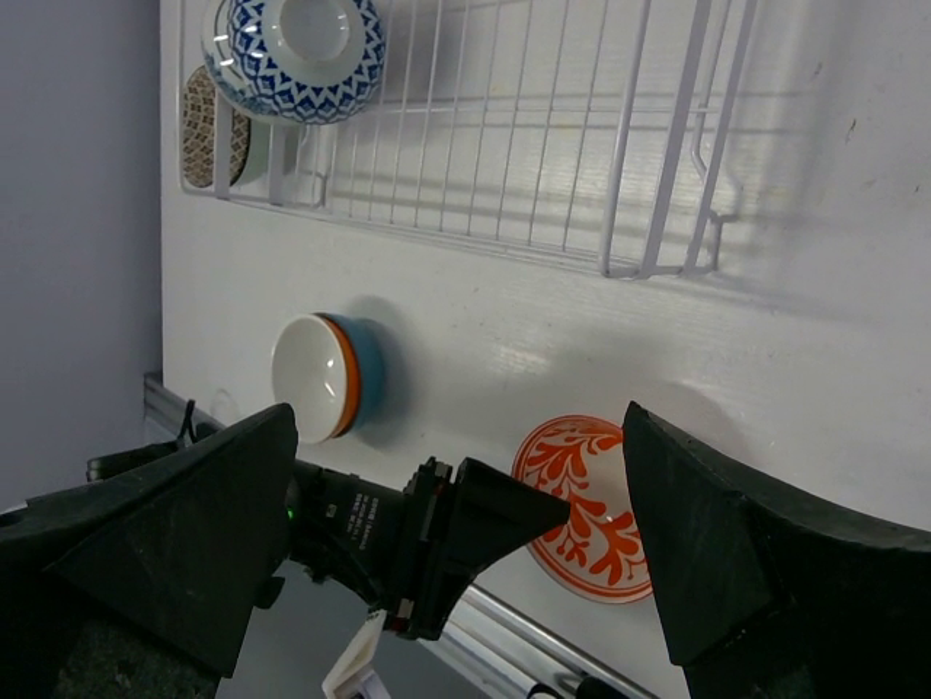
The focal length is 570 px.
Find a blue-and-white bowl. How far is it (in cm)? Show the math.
Pixel: (309, 57)
Endpoints: (236, 61), (383, 61)
Size in pixels = 383 - 236 = 147 px
True size: about 10.4 cm
Distance = focal length * true size / size in pixels = 570 * 10.4 / 147 = 40.3 cm
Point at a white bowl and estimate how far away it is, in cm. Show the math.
Pixel: (309, 364)
Endpoints: (309, 316), (309, 441)
Size in pixels = 441 - 316 = 125 px
True size: about 11.5 cm
Distance = focal length * true size / size in pixels = 570 * 11.5 / 125 = 52.4 cm
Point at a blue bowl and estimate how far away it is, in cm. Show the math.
Pixel: (364, 341)
Endpoints: (346, 317), (371, 416)
Size in pixels = sqrt((371 - 346)^2 + (416 - 317)^2) = 102 px
True size: about 9.3 cm
Distance = focal length * true size / size in pixels = 570 * 9.3 / 102 = 52.0 cm
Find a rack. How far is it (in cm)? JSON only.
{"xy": [550, 131], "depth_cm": 40.0}
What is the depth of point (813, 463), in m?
0.313
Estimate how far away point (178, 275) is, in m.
0.803
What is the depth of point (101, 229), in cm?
81.7
